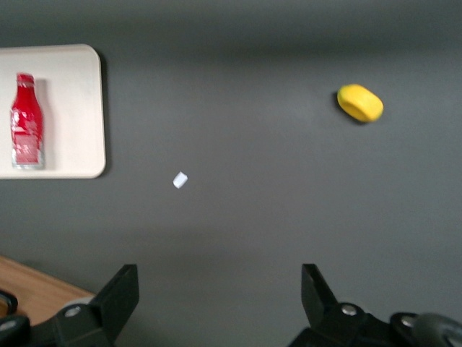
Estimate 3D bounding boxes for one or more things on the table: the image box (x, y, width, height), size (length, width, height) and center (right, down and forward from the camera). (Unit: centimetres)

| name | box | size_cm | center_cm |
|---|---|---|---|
| yellow oval object | [337, 84, 46, 38] | [8.4, 4.6, 6.1] | [22.9, -12.5, 50.4] |

